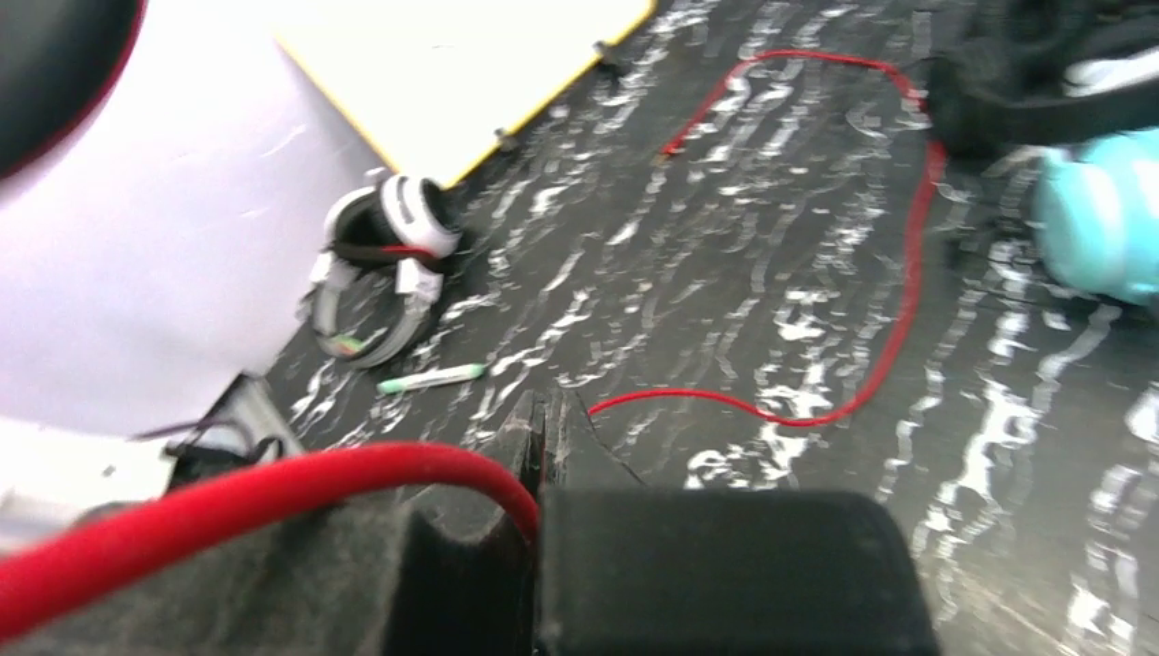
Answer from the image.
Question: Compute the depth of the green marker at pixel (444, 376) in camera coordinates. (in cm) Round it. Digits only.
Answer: 56

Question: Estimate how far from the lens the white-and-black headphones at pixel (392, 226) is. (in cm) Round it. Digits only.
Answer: 59

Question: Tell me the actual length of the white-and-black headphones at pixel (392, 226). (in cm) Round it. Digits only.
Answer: 20

